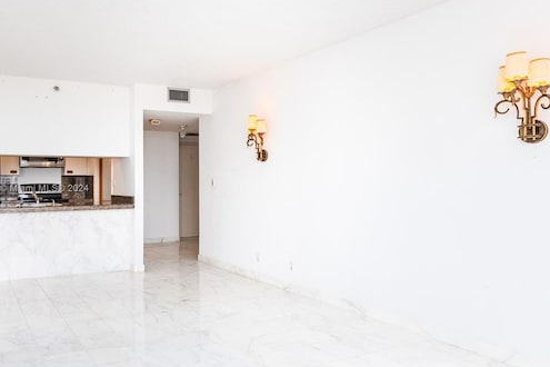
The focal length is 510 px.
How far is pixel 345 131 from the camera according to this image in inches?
191

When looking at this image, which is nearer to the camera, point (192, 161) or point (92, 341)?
point (92, 341)

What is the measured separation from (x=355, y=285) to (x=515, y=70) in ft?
7.97

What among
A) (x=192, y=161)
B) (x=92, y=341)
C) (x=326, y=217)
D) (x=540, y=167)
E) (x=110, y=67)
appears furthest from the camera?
(x=192, y=161)

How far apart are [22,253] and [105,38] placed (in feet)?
10.5

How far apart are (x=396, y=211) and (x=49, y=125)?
4.92 meters

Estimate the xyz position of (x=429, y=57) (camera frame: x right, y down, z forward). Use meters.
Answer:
(1.20, -0.98, 3.92)

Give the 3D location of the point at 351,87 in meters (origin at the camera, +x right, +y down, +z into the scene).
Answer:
(0.72, -0.90, 4.76)

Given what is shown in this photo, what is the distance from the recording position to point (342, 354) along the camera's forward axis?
3543 millimetres

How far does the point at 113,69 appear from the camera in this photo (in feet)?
20.4

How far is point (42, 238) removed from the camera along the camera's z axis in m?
6.71

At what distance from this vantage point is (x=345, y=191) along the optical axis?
4.83 m

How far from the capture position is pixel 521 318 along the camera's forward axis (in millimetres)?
3201

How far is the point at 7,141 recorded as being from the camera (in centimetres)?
669

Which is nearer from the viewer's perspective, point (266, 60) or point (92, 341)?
point (92, 341)

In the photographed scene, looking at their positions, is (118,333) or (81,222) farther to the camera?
(81,222)

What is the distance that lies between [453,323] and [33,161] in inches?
270

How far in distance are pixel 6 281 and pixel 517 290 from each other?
5829 millimetres

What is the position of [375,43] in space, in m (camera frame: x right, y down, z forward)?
(0.88, -1.23, 4.48)

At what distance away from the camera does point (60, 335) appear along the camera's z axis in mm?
4123

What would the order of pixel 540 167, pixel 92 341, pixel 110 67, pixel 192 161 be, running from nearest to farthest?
pixel 540 167, pixel 92 341, pixel 110 67, pixel 192 161

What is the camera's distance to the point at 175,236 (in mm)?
10456

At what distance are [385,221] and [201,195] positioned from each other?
411cm
